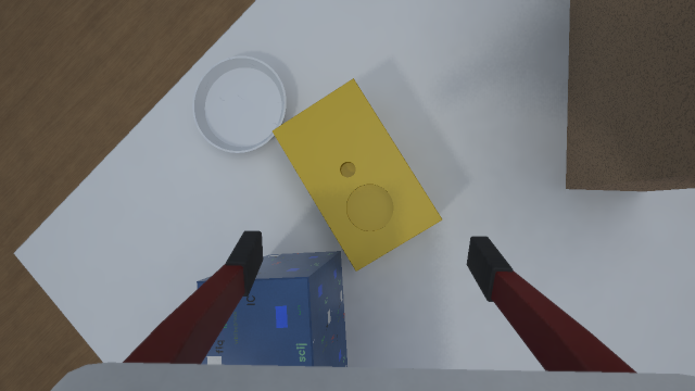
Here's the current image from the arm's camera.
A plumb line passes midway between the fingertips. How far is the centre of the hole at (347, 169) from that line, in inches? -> 2
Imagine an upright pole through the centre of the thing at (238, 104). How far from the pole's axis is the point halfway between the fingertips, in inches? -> 6
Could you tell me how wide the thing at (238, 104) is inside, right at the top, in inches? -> 3
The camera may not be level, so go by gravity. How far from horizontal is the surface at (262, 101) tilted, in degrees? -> 0
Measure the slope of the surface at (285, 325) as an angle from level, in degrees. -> 0
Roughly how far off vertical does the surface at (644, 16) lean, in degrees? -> 0
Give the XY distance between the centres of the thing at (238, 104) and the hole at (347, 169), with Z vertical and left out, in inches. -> 4
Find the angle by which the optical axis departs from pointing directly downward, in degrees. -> 7
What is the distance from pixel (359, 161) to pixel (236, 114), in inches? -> 5
